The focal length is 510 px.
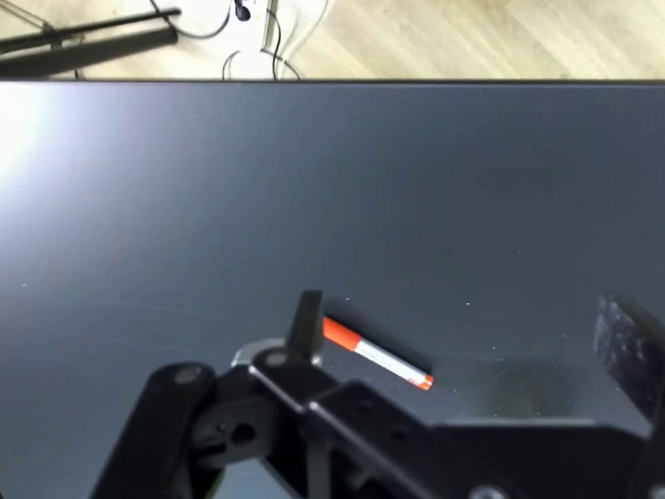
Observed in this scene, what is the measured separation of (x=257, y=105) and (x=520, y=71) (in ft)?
2.816

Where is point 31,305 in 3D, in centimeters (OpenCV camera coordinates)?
(-35.1, 6.5, 62.1)

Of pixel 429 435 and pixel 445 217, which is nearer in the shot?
pixel 429 435

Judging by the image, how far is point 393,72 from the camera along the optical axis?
1.167 m

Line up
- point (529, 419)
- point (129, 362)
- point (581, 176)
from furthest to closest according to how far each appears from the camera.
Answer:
1. point (129, 362)
2. point (529, 419)
3. point (581, 176)

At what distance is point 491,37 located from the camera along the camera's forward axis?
108.6 cm

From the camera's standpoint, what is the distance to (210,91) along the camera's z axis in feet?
1.476

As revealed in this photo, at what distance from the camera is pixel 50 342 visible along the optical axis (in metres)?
0.649

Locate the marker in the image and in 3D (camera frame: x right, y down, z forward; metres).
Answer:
(380, 355), at (0.051, 0.112, 0.534)

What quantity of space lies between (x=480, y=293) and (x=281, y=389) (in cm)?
41.4

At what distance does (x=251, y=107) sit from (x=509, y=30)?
2.769 ft

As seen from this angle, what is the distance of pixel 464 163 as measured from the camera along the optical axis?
1.416 ft

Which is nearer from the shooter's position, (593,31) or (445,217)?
(445,217)

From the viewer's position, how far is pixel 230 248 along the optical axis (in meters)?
0.523

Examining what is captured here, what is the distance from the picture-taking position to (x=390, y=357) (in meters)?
0.534

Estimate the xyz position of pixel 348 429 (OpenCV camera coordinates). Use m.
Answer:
(0.003, 0.030, 0.086)

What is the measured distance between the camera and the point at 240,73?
1255 mm
